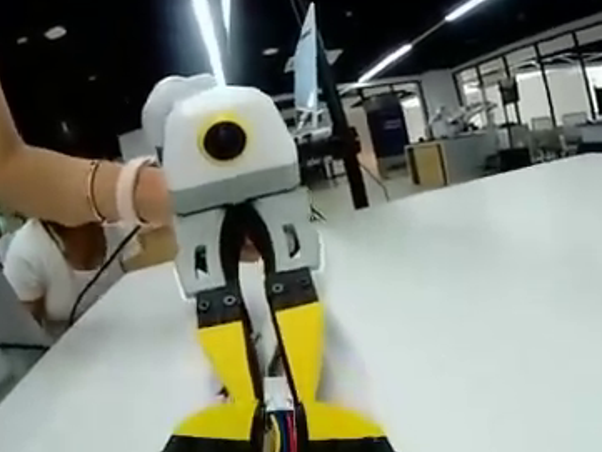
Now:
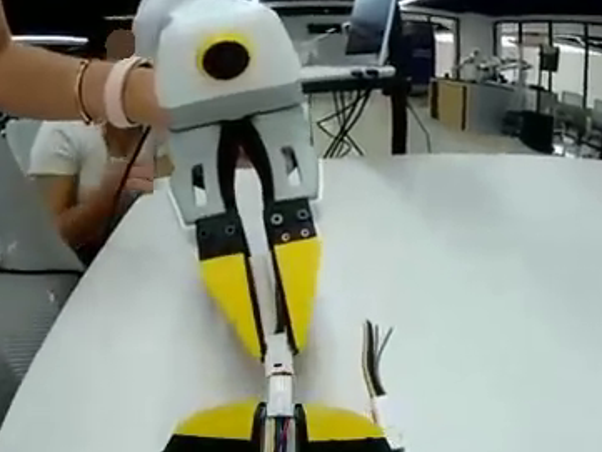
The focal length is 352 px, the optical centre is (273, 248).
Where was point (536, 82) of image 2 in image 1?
[504, 119]
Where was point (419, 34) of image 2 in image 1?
[386, 106]
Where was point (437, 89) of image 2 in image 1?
[414, 155]
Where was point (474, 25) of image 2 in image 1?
[435, 83]
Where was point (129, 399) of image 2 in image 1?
[68, 435]
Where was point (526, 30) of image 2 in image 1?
[484, 72]
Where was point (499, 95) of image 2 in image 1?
[473, 144]
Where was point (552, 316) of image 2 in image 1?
[510, 298]
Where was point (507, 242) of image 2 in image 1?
[458, 251]
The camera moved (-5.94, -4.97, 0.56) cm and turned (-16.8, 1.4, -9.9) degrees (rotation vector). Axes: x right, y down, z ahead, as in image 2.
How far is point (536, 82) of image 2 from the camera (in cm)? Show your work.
Match in image 1: (504, 119)
Lens distortion: too large to triangulate
Depth ≈ 374.5 cm
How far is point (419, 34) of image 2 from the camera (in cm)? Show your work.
Match in image 1: (386, 106)
Lens distortion: too large to triangulate
Depth ≈ 419.9 cm
